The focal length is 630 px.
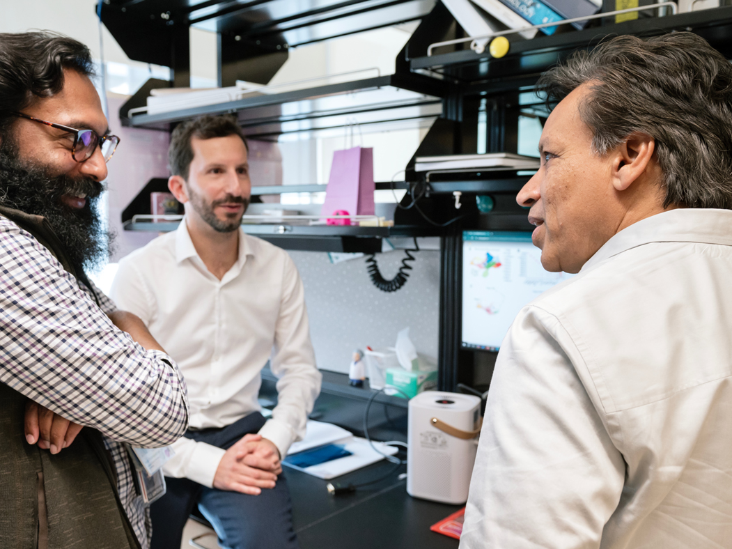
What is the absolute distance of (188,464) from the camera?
1469mm

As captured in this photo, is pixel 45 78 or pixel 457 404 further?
pixel 457 404

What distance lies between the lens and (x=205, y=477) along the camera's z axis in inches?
57.2

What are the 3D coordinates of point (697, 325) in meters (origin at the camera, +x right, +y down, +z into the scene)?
(0.33, 0.05, 0.65)

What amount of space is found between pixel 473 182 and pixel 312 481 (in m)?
0.86

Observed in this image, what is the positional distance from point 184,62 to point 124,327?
133cm

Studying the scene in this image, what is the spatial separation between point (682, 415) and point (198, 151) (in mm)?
1489

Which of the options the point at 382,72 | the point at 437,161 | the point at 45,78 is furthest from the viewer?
the point at 382,72

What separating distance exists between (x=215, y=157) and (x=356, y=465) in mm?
940

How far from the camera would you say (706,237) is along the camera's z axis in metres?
0.70

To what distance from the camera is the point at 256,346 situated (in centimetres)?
175

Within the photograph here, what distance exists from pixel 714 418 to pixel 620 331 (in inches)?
5.2

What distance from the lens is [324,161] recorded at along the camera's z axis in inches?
89.4

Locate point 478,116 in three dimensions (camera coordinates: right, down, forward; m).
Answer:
(0.29, -0.41, 1.65)

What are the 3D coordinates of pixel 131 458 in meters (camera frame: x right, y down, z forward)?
(-0.40, 0.32, 1.07)

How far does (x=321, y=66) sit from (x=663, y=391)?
386cm

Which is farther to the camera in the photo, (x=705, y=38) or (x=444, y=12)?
(x=444, y=12)

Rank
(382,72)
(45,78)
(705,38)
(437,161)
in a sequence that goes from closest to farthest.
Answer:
(45,78)
(705,38)
(437,161)
(382,72)

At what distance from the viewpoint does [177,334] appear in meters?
1.67

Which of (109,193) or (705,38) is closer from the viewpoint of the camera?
(705,38)

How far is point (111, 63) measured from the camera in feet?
10.8

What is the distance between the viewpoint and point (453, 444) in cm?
151

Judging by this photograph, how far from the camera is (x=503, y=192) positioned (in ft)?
5.31
